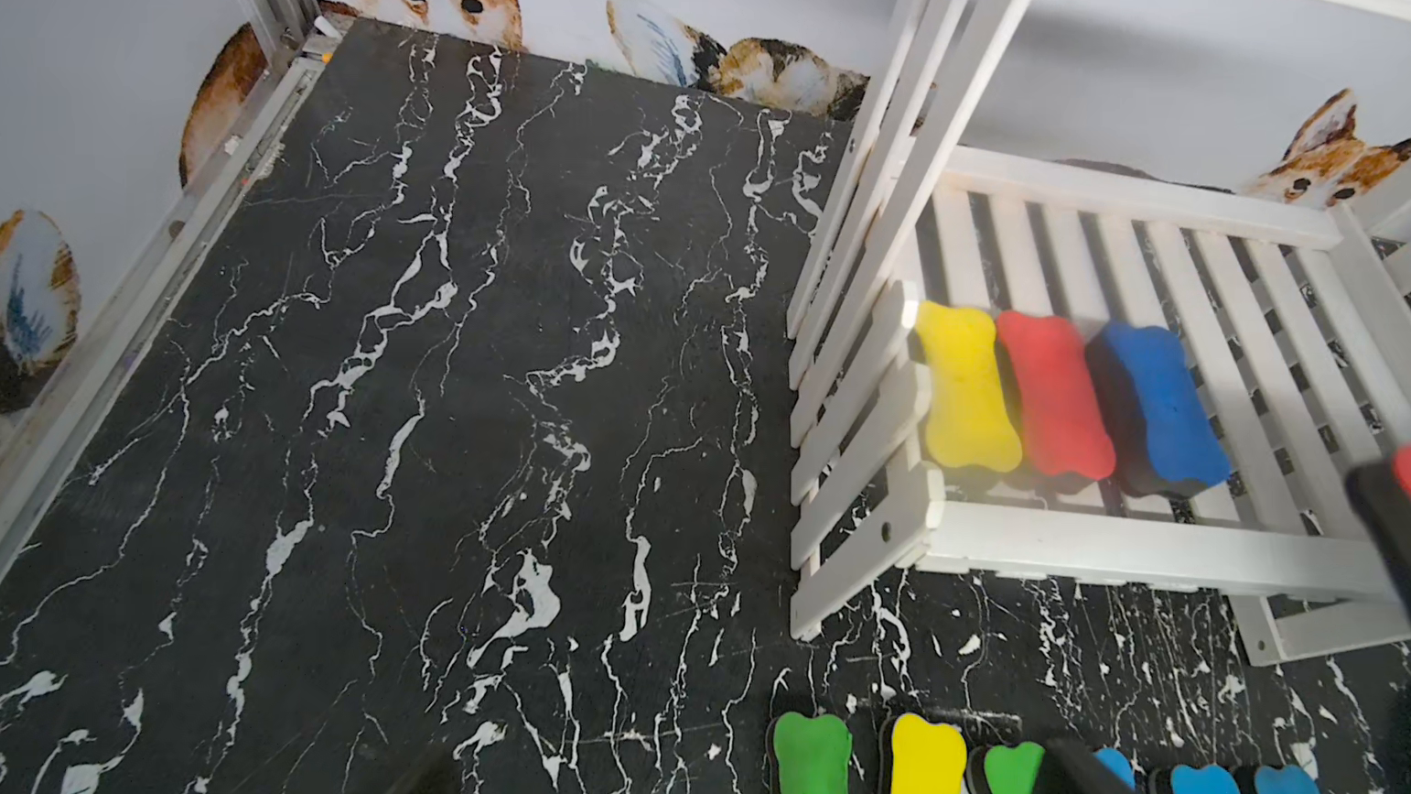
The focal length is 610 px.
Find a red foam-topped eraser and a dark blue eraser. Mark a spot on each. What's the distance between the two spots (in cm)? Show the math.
Red foam-topped eraser: pixel (1071, 446), depth ≈ 22.9 cm
Dark blue eraser: pixel (1156, 419), depth ≈ 23.9 cm
Offset in the image plane ≈ 4.0 cm
Depth offset = 23.9 - 22.9 = 1.0 cm
Distance = √(offset in the image plane² + depth offset²) = √(4.0² + 1.0²) = 4.1 cm
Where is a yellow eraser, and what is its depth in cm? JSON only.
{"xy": [966, 430], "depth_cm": 22.5}
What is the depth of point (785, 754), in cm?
28.9
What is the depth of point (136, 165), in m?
0.407
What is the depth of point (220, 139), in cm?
47.1
